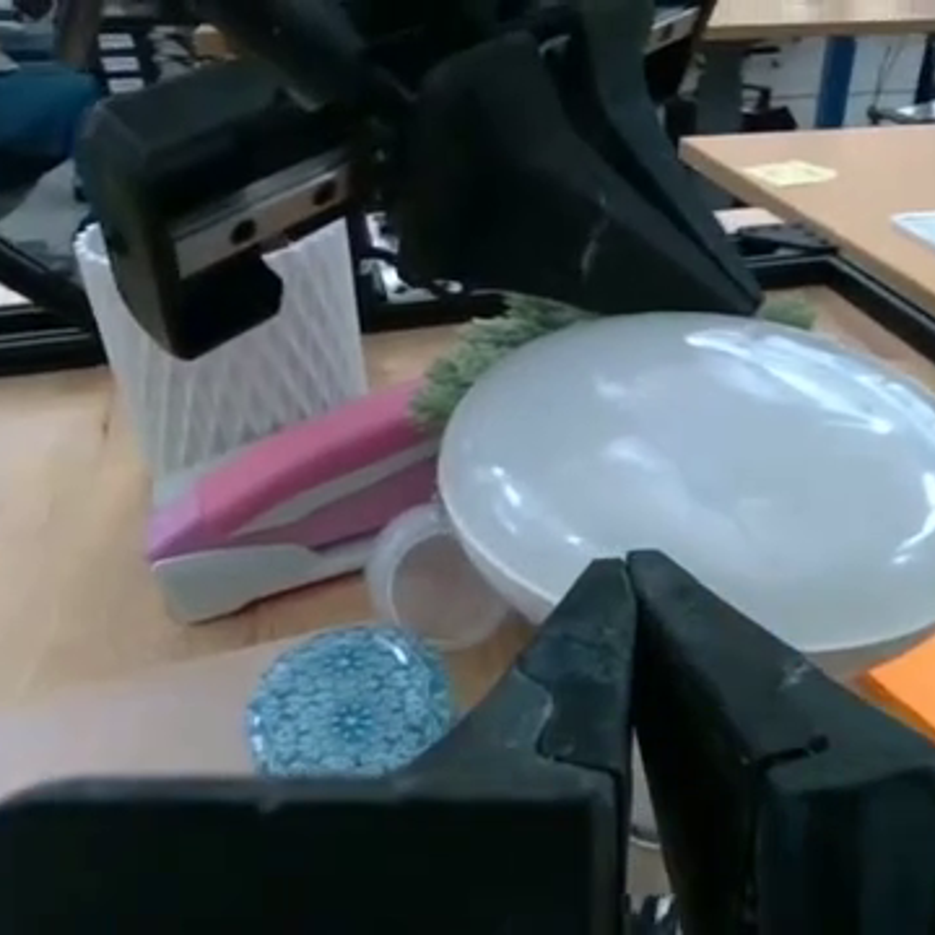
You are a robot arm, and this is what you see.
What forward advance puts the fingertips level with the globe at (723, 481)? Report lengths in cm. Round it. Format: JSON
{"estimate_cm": 3}
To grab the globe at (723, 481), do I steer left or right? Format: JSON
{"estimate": "right"}
